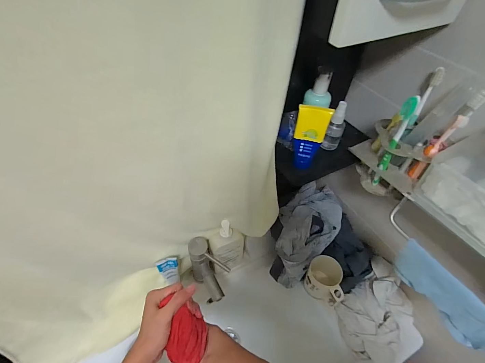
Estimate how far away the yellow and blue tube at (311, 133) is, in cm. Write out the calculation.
Edge pixels: (315, 106), (303, 169)
Actual size ≈ 11.2 cm
Apparent size = sqrt((315 - 303)^2 + (169 - 106)^2) = 64 px
Focal length ≈ 260 px
Distance from the camera = focal length * actual size / apparent size = 260 * 11.2 / 64 = 45.5 cm
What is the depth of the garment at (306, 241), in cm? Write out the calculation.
Edge pixels: (334, 194), (270, 273)
Actual size ≈ 28.7 cm
Apparent size = sqrt((334 - 270)^2 + (273 - 194)^2) = 102 px
Distance from the camera = focal length * actual size / apparent size = 260 * 28.7 / 102 = 73.2 cm
